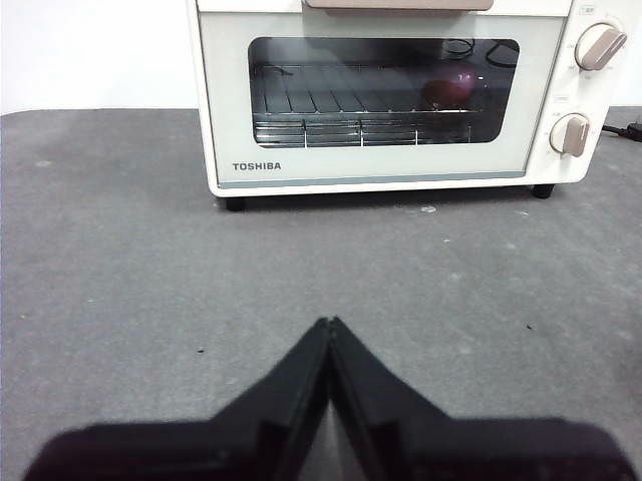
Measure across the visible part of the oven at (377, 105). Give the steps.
True size ≈ 35.5 cm
Edge pixels: (199, 105), (609, 105)
Apparent size = 609 − 199 = 410 px
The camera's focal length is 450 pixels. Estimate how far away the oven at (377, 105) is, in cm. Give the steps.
Depth = focal length × true size ÷ apparent size = 450 × 35.5 ÷ 410 = 39.0 cm
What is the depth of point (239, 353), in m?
0.287
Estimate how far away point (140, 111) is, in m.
0.699
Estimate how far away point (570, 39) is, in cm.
37.1
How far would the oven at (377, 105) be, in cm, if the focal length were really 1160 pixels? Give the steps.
Depth = focal length × true size ÷ apparent size = 1160 × 35.5 ÷ 410 = 100.4 cm
